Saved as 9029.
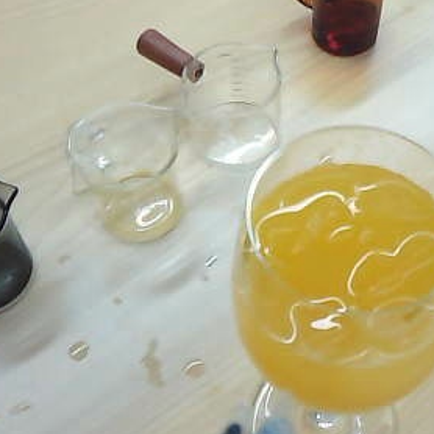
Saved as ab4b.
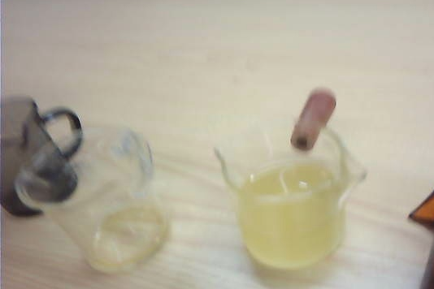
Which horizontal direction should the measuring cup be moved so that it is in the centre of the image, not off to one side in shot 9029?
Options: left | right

right

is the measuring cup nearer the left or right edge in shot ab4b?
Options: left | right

right

